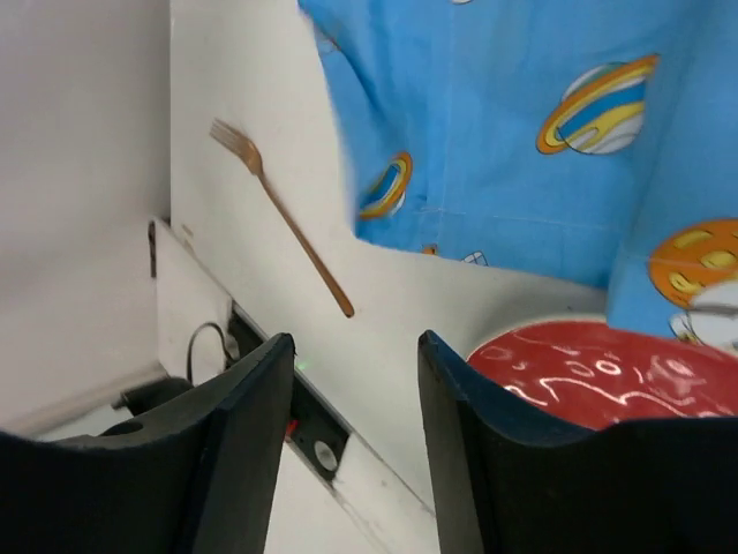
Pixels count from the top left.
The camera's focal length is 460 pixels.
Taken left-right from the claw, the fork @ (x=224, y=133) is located 13.0 centimeters to the left.
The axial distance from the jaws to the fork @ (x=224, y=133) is 29.6 centimeters.
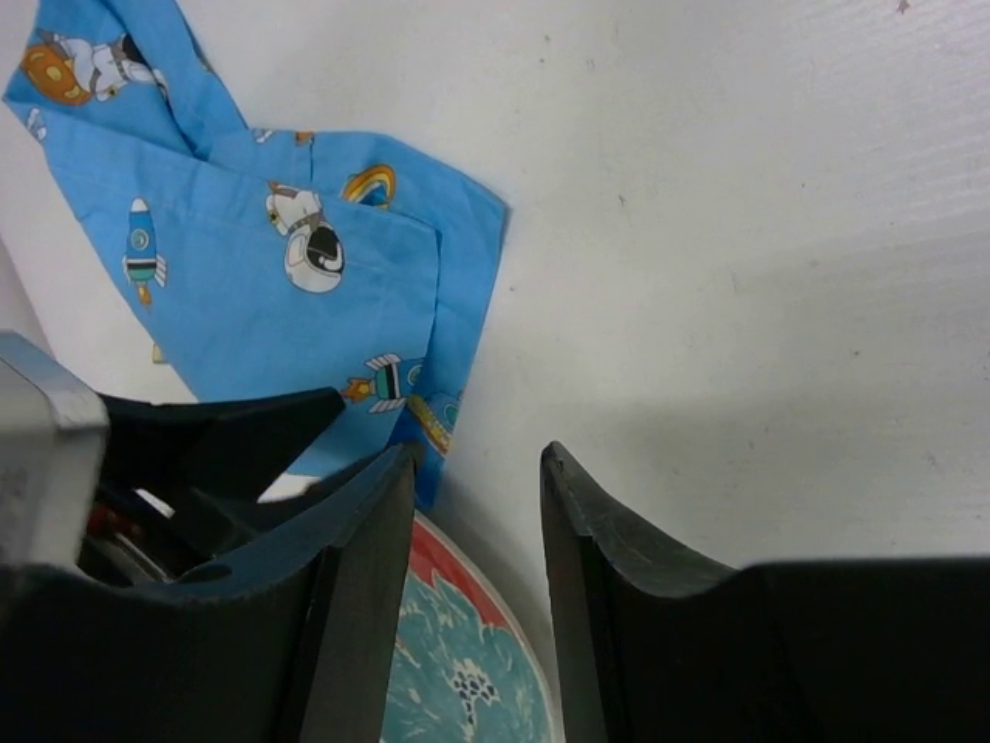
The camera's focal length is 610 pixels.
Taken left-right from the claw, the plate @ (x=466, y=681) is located 1.3 centimeters to the left.
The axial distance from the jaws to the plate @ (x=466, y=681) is 0.9 centimeters.
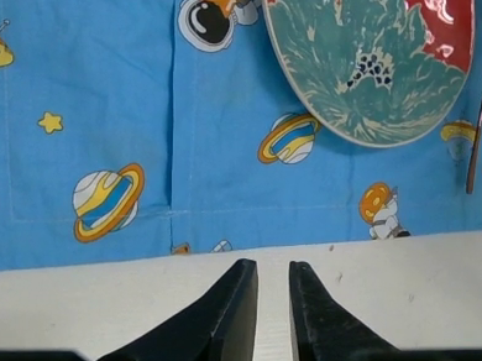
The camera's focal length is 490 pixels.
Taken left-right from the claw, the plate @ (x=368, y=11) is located 7.0 centimeters to the right.
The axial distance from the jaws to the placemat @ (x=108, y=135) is 14.1 centimeters.
